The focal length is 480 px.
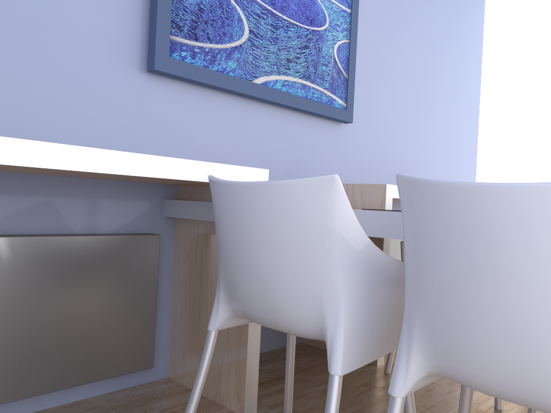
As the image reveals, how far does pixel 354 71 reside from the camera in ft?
8.66

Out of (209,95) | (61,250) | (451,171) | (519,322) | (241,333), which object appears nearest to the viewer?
(519,322)

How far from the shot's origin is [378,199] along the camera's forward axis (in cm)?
222

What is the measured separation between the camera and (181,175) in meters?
1.39

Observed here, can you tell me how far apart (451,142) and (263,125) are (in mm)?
2029

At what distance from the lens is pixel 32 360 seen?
1.48m

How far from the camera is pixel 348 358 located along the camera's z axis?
1.03m

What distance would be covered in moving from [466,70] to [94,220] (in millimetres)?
3279

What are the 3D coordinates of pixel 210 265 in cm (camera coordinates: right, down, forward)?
(-24, 22, 176)

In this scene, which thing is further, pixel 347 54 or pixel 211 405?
pixel 347 54

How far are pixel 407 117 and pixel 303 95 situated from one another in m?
1.14

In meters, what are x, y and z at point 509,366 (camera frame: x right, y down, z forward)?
(0.37, 0.25, 0.75)

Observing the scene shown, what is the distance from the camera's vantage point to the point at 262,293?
113cm

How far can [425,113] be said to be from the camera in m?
3.39

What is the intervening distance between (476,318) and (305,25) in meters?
1.90

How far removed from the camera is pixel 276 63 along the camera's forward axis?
2206 millimetres

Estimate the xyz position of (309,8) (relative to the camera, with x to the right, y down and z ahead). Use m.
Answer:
(0.17, -0.98, 2.35)

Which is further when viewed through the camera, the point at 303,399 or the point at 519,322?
the point at 303,399

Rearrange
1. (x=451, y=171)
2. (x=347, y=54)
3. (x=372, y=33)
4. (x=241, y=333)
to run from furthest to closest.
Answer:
(x=451, y=171) > (x=372, y=33) > (x=347, y=54) > (x=241, y=333)

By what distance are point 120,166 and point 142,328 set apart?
75 cm

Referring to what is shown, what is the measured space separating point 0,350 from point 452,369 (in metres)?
1.27

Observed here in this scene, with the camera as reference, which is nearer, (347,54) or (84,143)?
(84,143)

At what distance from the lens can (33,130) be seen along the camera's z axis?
5.01ft
